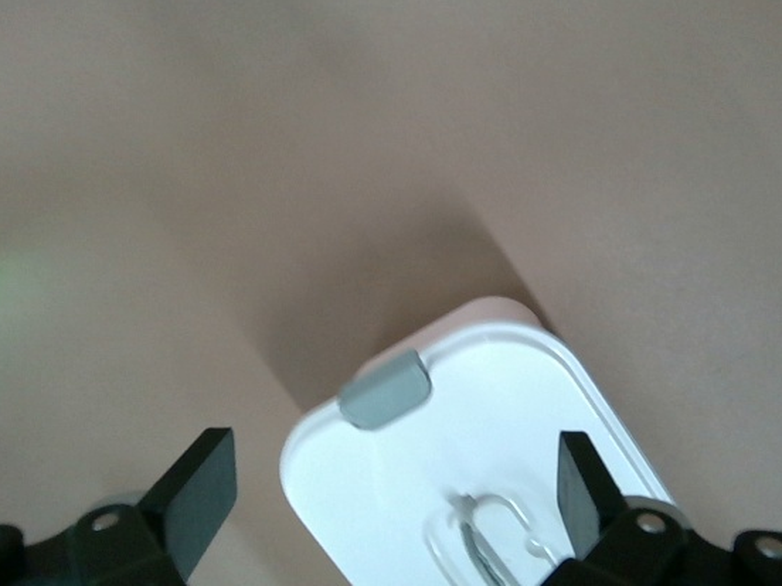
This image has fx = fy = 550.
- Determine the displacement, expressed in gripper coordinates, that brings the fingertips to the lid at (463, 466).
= 0.033m right, then 0.105m down, then 0.207m forward
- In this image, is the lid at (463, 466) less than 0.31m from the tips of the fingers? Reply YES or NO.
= YES
